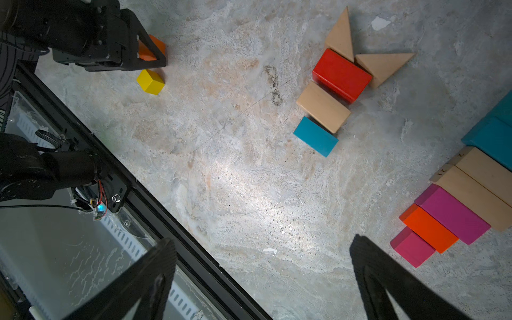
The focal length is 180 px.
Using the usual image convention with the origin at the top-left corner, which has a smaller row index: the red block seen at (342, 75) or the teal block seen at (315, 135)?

the red block

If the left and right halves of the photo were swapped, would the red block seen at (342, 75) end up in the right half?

no

